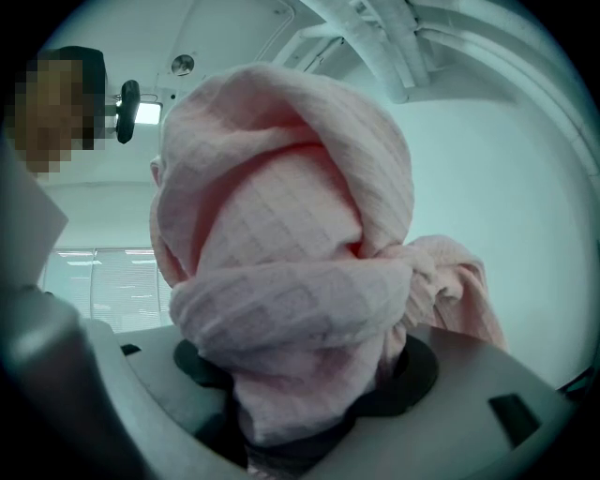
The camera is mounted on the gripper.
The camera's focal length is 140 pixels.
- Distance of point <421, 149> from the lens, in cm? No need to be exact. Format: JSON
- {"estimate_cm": 53}
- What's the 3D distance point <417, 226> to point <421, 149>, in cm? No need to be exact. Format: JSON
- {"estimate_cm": 41}
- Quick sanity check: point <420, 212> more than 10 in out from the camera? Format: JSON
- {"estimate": true}
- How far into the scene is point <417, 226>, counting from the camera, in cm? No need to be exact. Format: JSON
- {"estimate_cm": 58}
